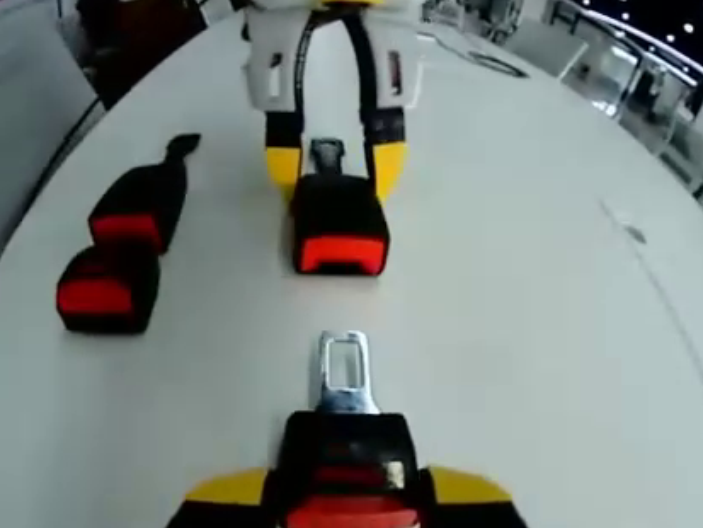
Input: 10 centimetres: is pixel (382, 101) farther than that from the camera? (Y/N)
Output: Y.
Input: Which one is more in the foreground, pixel (593, 74) or pixel (523, 298)?
Output: Pixel (523, 298).
Input: Nearer to camera: pixel (102, 402), or pixel (635, 387)?
Output: Pixel (102, 402).
Input: From the camera's point of view, is pixel (545, 241) or pixel (278, 339) farther away?
Output: Pixel (545, 241).
